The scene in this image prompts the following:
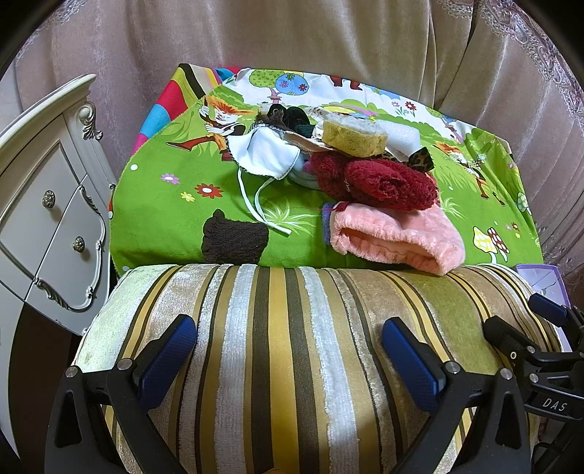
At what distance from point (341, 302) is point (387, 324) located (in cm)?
3.2

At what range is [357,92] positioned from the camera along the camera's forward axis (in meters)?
0.538

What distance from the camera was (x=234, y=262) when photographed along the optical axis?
0.597 feet

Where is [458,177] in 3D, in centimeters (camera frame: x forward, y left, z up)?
(35.8, -36.4, 16.0)

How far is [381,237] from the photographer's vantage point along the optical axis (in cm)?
16.0

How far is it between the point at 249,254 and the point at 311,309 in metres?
0.083

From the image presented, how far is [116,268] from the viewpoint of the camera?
228 mm

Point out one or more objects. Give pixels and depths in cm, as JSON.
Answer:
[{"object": "striped velvet cushion", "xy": [292, 347], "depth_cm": 10.1}]

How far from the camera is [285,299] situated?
4.99 inches

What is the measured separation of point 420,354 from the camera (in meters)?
0.072

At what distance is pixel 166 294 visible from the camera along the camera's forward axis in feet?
0.442

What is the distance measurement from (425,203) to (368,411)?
159 millimetres

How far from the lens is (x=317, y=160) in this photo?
0.207 meters

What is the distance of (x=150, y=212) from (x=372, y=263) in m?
0.226

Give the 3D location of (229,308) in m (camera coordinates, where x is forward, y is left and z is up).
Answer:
(0.122, 0.033, -0.032)

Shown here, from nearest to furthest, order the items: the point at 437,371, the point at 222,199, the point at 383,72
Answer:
the point at 437,371
the point at 222,199
the point at 383,72

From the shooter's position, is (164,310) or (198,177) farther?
(198,177)

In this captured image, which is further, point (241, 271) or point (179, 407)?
point (241, 271)
